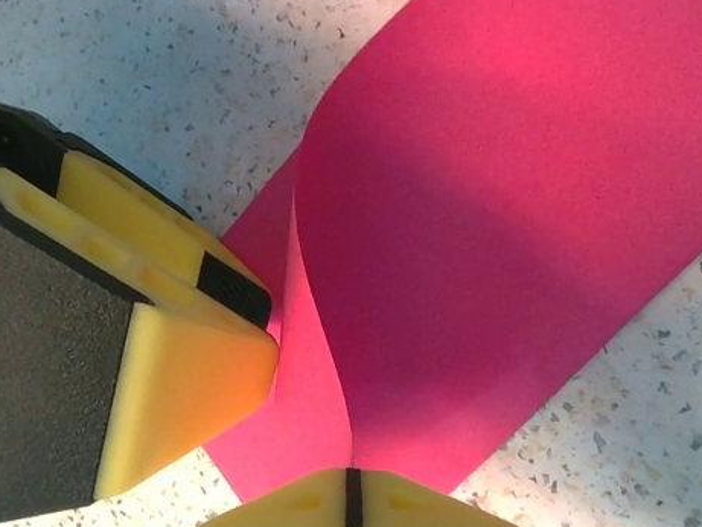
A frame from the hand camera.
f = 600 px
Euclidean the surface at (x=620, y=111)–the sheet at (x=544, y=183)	23 millimeters
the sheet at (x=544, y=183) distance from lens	141 millimeters
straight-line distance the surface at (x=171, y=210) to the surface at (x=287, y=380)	55 millimeters
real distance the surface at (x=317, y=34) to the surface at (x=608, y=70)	81 millimeters
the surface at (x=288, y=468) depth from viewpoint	160 millimeters
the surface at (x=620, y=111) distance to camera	136 millimeters
